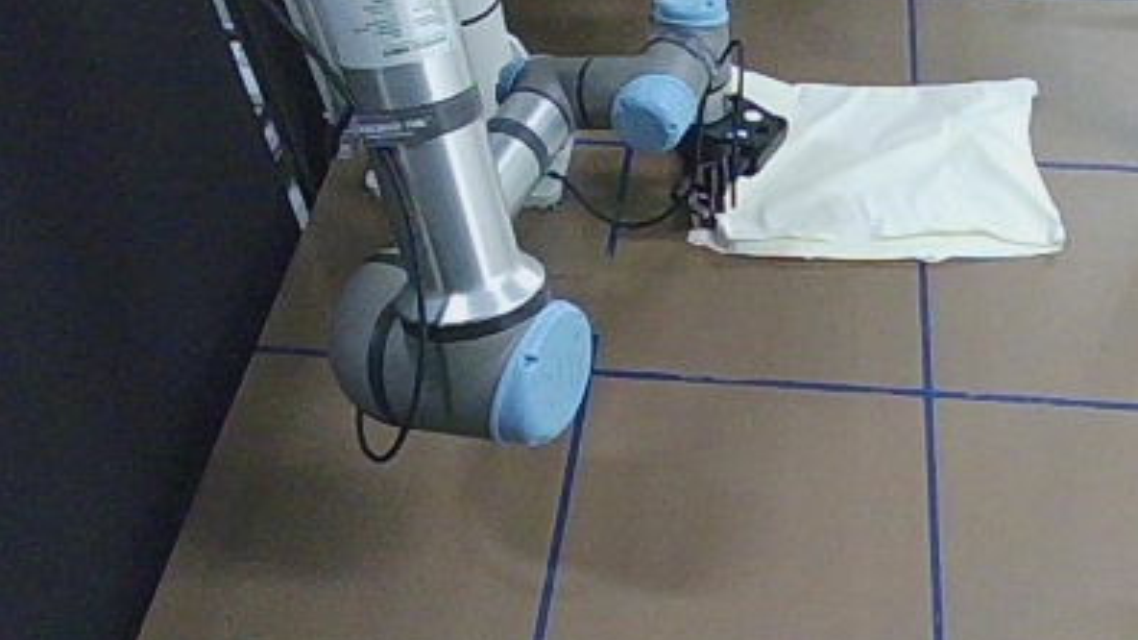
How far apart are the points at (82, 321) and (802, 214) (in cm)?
82.4
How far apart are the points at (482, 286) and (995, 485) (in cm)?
63.0
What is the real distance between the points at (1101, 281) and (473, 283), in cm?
86.5
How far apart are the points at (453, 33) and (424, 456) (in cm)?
59.2
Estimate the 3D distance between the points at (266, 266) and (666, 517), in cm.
63.8
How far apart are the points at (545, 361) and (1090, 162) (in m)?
0.961
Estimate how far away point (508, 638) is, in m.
1.060
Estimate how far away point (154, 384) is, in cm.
113.7
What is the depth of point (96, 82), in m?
0.990
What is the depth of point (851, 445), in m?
1.195
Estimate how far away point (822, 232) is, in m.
1.377
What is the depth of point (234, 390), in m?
1.252
